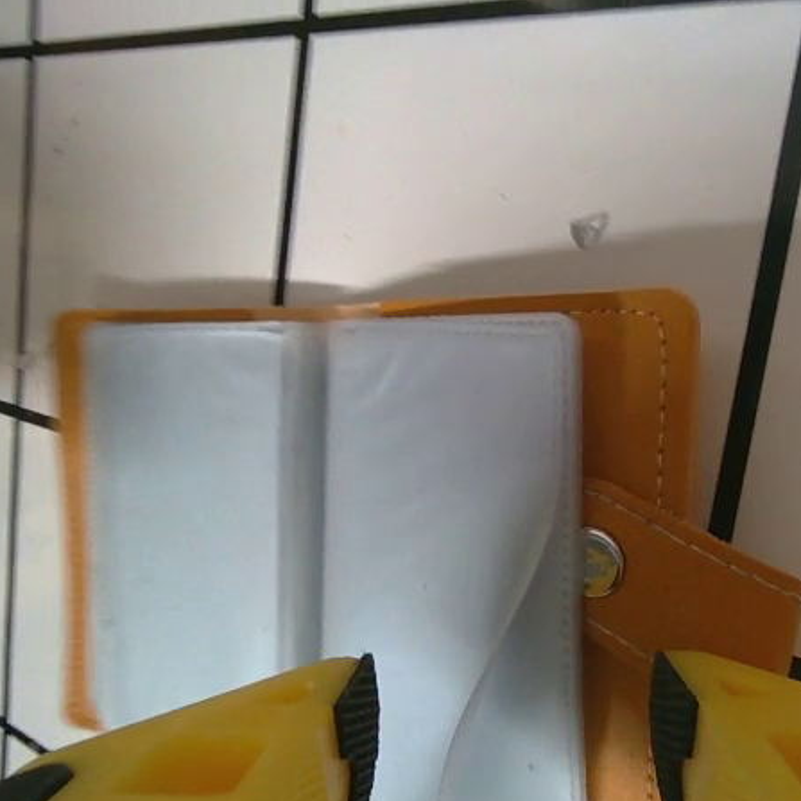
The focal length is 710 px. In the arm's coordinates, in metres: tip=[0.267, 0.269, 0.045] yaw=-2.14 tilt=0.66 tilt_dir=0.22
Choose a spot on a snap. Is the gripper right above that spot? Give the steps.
Snap: pixel (604, 563)
Spot straight below the gripper: (542, 670)
Offset right in the image ≈ 0.009 m
Offset up in the image ≈ 0.017 m
Image right, in the arm's axes = (cos(yaw), sin(yaw)) = (cos(-2.14), sin(-2.14)) = (-0.539, -0.842)
Image up, in the arm's axes = (-sin(yaw), cos(yaw)) = (0.842, -0.539)
Move = offset right × image right + offset up × image up = 0.009 × (-0.539, -0.842) + 0.017 × (0.842, -0.539) = (0.009, -0.017) m
New position = tip + move = (0.267, 0.269) + (0.009, -0.017) = (0.276, 0.252) m
Distance to move = √(0.009² + (-0.017)²) = 0.019 m
Lined up (within 0.02 m)? 0.019 < 0.02, so yes
